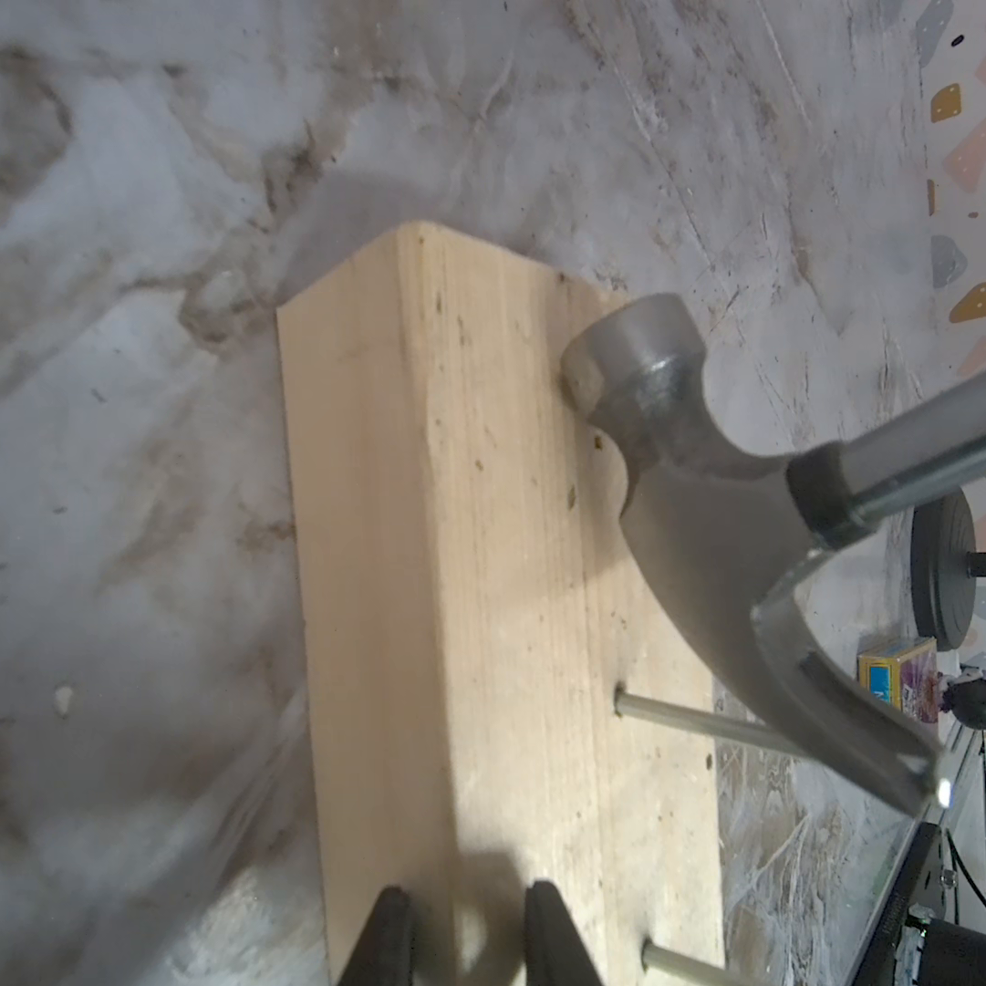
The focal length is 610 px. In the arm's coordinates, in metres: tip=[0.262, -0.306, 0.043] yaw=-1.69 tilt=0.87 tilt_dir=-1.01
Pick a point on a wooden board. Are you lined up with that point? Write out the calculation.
Wooden board: pixel (486, 613)
Going straight down, the gripper lands at: (466, 916)
Offset right in the picture ~ -0.001 m
Offset up in the picture ~ 0.044 m
Picture right, in the arm's axes = (cos(yaw), sin(yaw)) = (cos(-1.69), sin(-1.69)) = (-0.119, -0.993)
Picture up, in the arm's axes = (-sin(yaw), cos(yaw)) = (0.993, -0.119)
Move = offset right * picture right + offset up * picture up = -0.001 * (-0.119, -0.993) + 0.044 * (0.993, -0.119) = (0.044, -0.004) m
New position = tip + move = (0.262, -0.306) + (0.044, -0.004) = (0.306, -0.310) m
Distance to move = sqrt(0.044**2 + (-0.004)**2) = 0.044 m
Lined up (within 0.02 m)? 0.044 >= 0.02, so no
